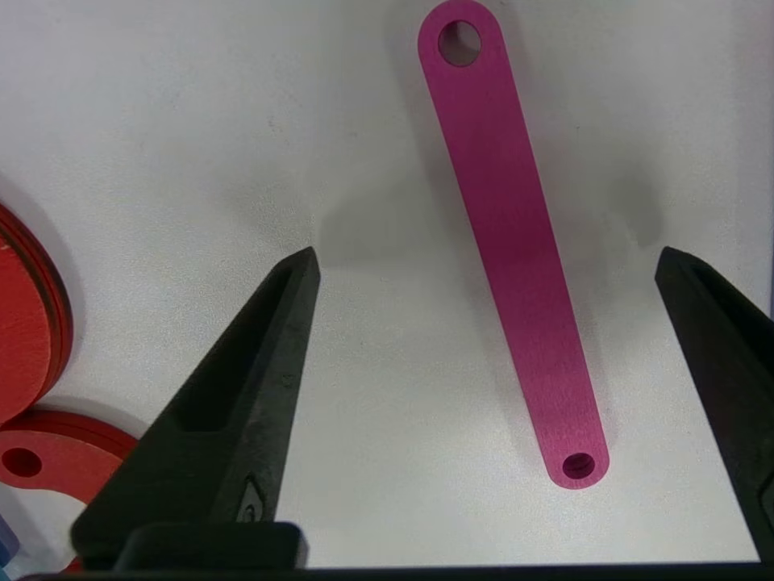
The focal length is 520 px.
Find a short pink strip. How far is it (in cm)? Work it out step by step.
Position in the image: (513, 242)
Edges: (479, 254), (554, 234)
Size in pixels = √((554 − 479)² + (254 − 234)²) = 78 px
Physical size ≈ 1.8 cm
Distance from the camera = focal length × physical size ÷ size in pixels = 520 × 1.8 ÷ 78 = 12.0 cm
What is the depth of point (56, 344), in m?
0.130
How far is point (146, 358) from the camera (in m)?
0.138
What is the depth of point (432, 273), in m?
0.132
